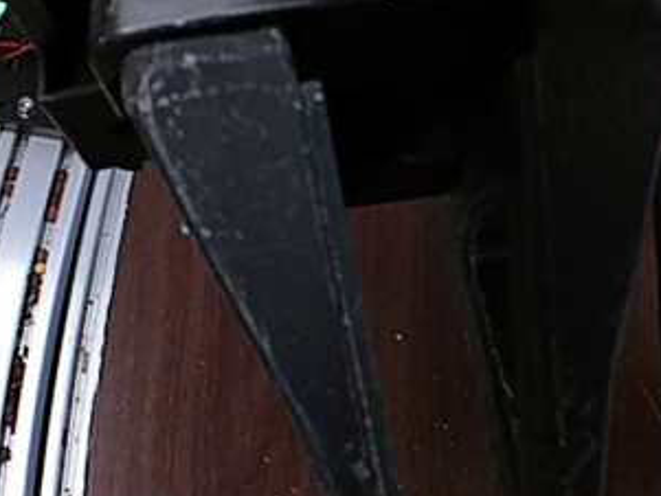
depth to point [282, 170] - 8.3 centimetres
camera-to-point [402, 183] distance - 12.9 centimetres
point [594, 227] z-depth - 8.4 centimetres
